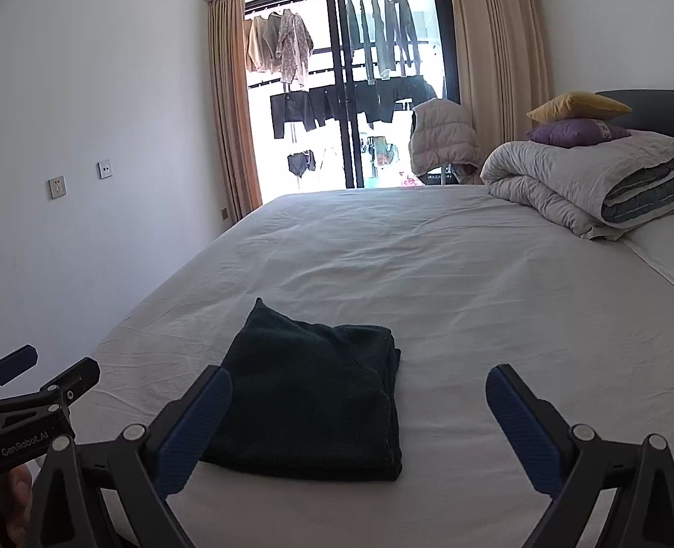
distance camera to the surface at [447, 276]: 25.3 inches.
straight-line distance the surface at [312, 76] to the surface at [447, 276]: 133.6 inches.
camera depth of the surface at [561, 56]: 58.6 inches.
